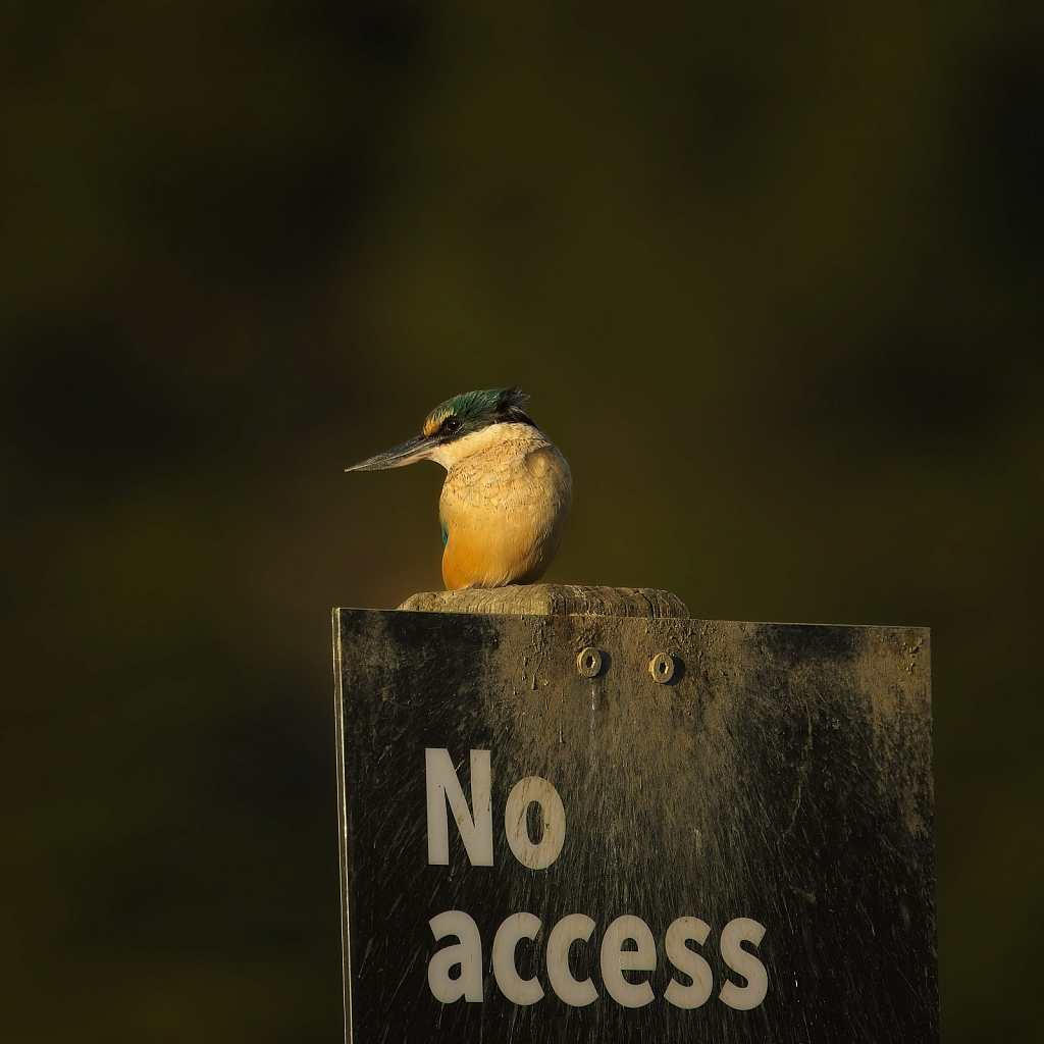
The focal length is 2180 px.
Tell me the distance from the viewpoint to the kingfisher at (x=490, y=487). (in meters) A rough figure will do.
1.05
